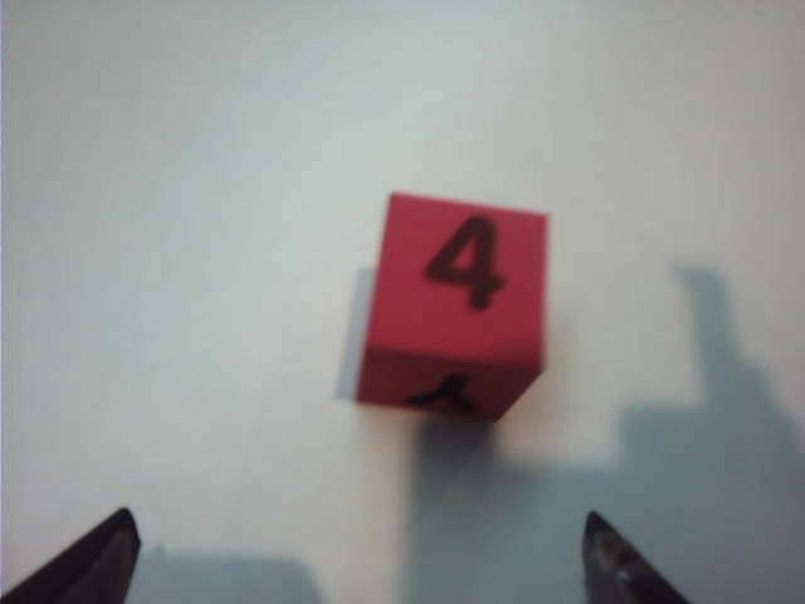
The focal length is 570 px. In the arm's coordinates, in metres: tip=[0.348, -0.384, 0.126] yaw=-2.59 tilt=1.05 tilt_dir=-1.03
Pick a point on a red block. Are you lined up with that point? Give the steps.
Red block: pixel (457, 324)
Going straight down, the gripper lands at: (367, 584)
Offset right in the picture ≈ 0.021 m
Offset up in the picture ≈ 0.060 m
Picture right, in the arm's axes = (cos(yaw), sin(yaw)) = (cos(-2.59), sin(-2.59)) = (-0.852, -0.524)
Picture up, in the arm's axes = (-sin(yaw), cos(yaw)) = (0.524, -0.852)
Move = offset right × picture right + offset up × picture up = 0.021 × (-0.852, -0.524) + 0.060 × (0.524, -0.852) = (0.014, -0.062) m
New position = tip + move = (0.348, -0.384) + (0.014, -0.062) = (0.362, -0.446) m
Length of the move = √(0.014² + (-0.062)²) = 0.064 m
Lined up (within 0.02 m)? 0.064 ≥ 0.02, so no
